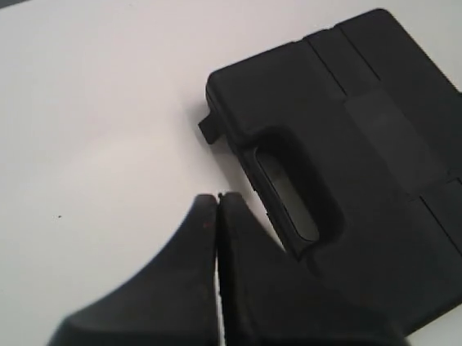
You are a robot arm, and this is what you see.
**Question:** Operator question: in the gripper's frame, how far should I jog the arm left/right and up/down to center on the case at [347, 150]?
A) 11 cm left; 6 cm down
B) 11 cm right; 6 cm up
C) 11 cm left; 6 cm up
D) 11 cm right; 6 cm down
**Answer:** D

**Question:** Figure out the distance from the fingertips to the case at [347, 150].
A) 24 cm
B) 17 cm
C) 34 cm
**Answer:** A

